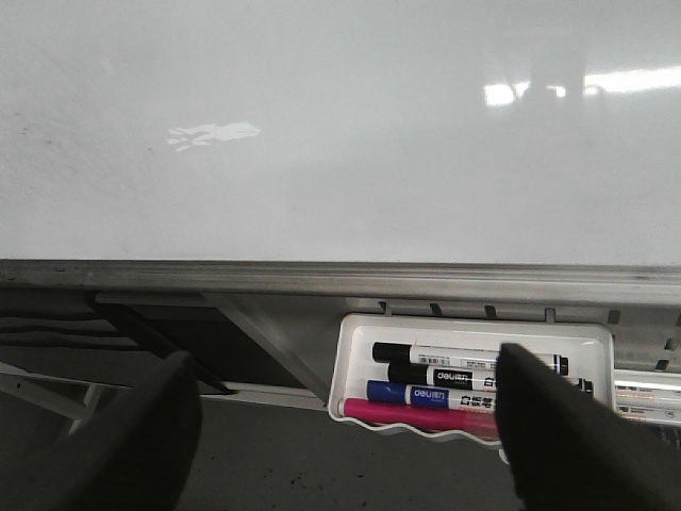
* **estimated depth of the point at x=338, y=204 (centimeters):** 27.1
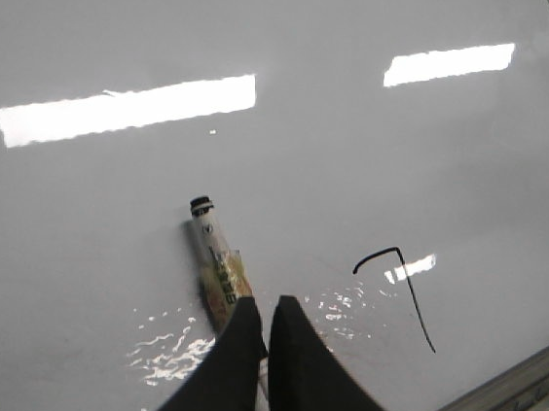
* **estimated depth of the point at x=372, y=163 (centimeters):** 39.0
